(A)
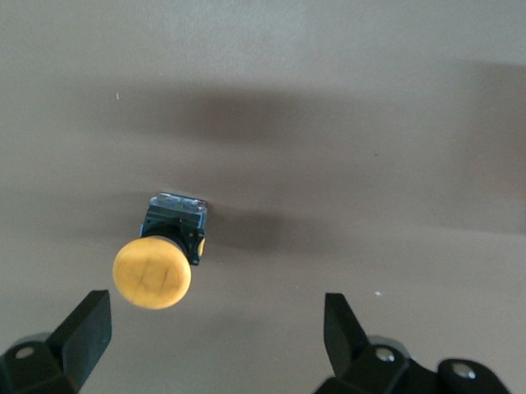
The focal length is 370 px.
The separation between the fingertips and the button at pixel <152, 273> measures 3.9 cm.
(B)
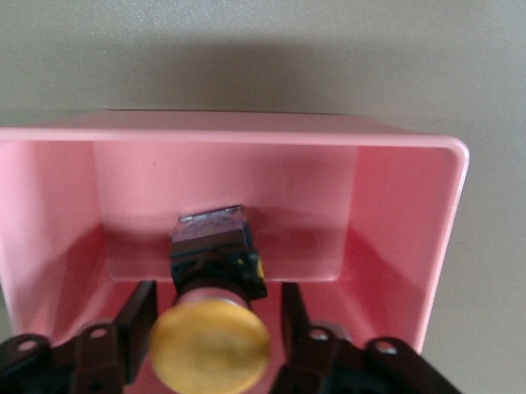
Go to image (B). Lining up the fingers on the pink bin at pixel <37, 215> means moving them 6.3 cm left and 4.7 cm up.
